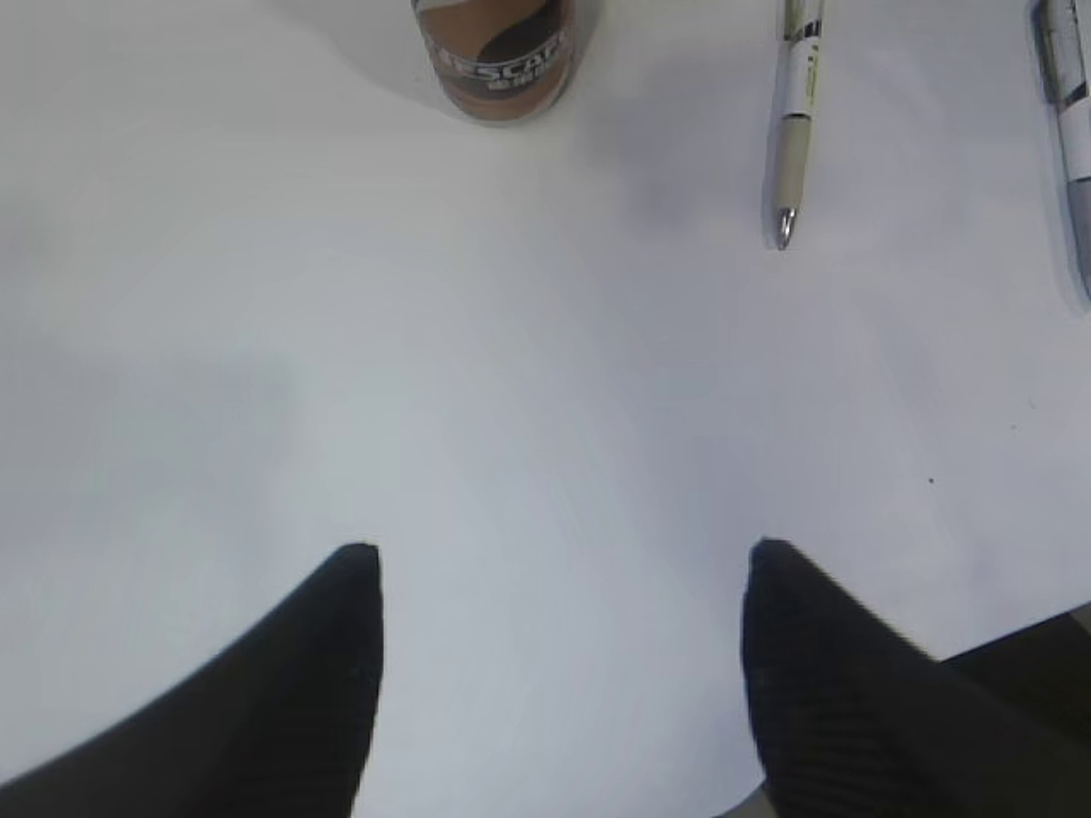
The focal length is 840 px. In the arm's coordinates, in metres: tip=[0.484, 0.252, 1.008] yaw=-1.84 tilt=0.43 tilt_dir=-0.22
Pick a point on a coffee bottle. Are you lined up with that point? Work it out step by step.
Coffee bottle: at (502, 51)
Going straight down, the gripper lands at: (566, 490)
Error right in the image ≈ -0.024 m
Error up in the image ≈ 0.153 m
Image right, in the arm's axes = (cos(yaw), sin(yaw)) = (cos(-1.84), sin(-1.84)) = (-0.266, -0.964)
Image up, in the arm's axes = (-sin(yaw), cos(yaw)) = (0.964, -0.266)
Move = error right × image right + error up × image up = -0.024 × (-0.266, -0.964) + 0.153 × (0.964, -0.266) = (0.154, -0.018) m
New position = tip + move = (0.484, 0.252) + (0.154, -0.018) = (0.638, 0.234) m
Distance to move = √(0.154² + (-0.018)²) = 0.155 m
Lined up (within 0.02 m)? 0.155 ≥ 0.02, so no
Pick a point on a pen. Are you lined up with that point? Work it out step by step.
Pen: at (790, 188)
Going straight down, the gripper lands at: (566, 490)
Error right in the image ≈ 0.091 m
Error up in the image ≈ 0.127 m
Image right, in the arm's axes = (cos(yaw), sin(yaw)) = (cos(-1.84), sin(-1.84)) = (-0.266, -0.964)
Image up, in the arm's axes = (-sin(yaw), cos(yaw)) = (0.964, -0.266)
Move = error right × image right + error up × image up = 0.091 × (-0.266, -0.964) + 0.127 × (0.964, -0.266) = (0.098, -0.122) m
New position = tip + move = (0.484, 0.252) + (0.098, -0.122) = (0.582, 0.130) m
Distance to move = √(0.098² + (-0.122)²) = 0.156 m
Lined up (within 0.02 m)? 0.156 ≥ 0.02, so no
